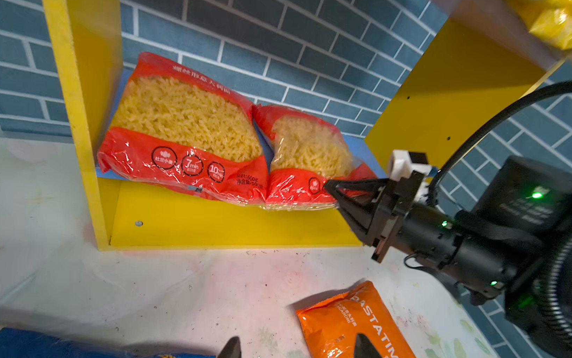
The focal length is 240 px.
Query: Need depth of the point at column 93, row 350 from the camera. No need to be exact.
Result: 23 cm
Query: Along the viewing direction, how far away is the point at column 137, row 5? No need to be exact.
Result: 38 cm
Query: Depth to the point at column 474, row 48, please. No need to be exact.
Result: 40 cm
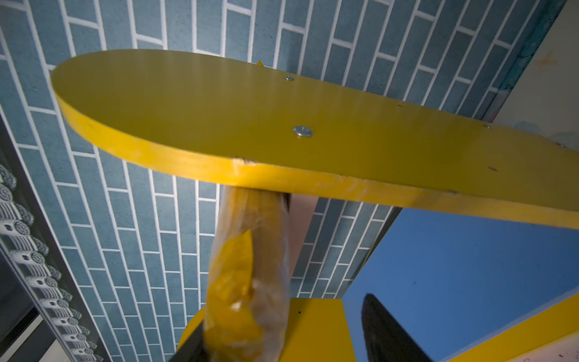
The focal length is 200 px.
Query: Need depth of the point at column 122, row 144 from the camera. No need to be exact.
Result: 8 cm
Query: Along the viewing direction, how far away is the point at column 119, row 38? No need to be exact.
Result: 30 cm
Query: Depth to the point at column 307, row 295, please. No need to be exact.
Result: 63 cm
